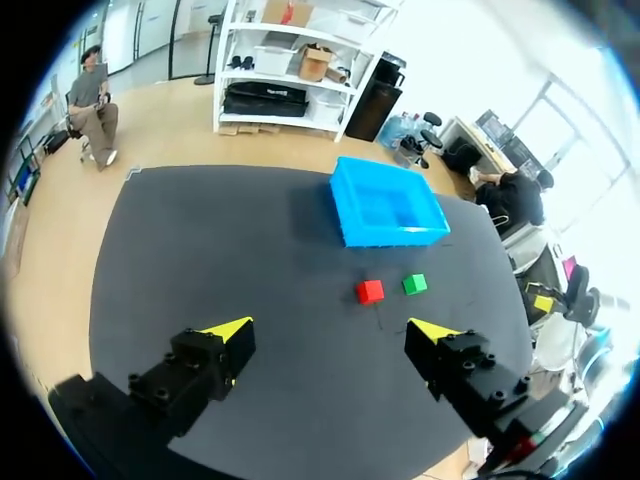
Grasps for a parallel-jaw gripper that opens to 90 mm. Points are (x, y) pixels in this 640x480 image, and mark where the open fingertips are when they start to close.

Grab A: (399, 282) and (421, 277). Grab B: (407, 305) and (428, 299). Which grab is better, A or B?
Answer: A

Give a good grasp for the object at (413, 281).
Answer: [[405, 268], [419, 304]]

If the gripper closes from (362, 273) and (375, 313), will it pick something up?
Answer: Yes

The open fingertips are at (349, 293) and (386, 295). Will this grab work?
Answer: Yes

